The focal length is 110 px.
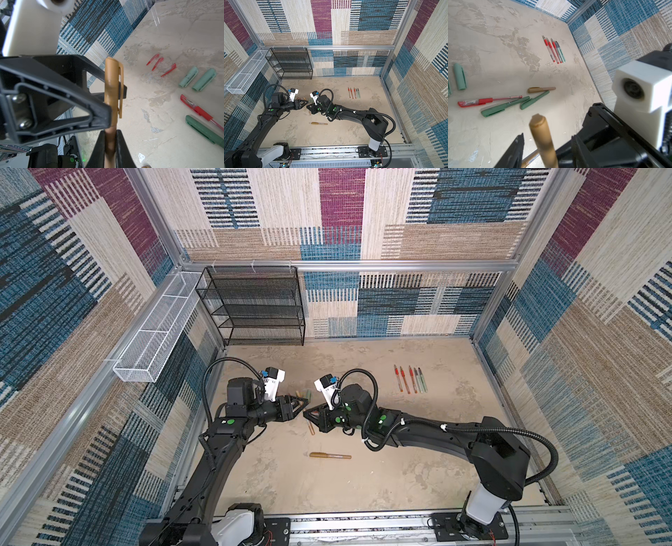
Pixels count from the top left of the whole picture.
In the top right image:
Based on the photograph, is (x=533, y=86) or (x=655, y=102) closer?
(x=655, y=102)

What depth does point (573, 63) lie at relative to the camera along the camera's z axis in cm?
66.1

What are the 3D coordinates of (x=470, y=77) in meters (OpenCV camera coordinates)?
(-0.216, -0.014, 0.230)

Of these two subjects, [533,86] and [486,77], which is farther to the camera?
[533,86]

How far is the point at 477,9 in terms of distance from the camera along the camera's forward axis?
0.974ft

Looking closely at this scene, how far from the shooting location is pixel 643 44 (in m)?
0.658

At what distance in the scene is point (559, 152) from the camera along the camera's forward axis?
0.371 ft

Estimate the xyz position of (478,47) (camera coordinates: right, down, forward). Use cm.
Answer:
(-22.7, -9.5, 26.4)

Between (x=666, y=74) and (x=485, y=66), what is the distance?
334 millimetres

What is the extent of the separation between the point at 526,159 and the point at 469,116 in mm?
168

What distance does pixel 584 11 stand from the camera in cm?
78.8

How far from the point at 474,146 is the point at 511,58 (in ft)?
0.796

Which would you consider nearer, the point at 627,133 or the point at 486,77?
the point at 627,133

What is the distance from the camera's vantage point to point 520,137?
86mm

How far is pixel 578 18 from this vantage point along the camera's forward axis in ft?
2.699

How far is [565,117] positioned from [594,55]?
0.546 meters

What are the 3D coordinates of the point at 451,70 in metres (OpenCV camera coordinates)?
(-0.243, -0.028, 0.206)

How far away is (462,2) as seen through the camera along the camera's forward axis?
26.7cm

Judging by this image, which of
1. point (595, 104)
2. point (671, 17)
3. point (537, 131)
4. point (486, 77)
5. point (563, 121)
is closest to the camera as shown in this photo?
point (537, 131)

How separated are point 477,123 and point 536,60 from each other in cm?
28.2

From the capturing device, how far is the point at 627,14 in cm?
66.6

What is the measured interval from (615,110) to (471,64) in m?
0.319

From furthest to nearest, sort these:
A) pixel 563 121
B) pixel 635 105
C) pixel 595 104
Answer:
1. pixel 563 121
2. pixel 595 104
3. pixel 635 105
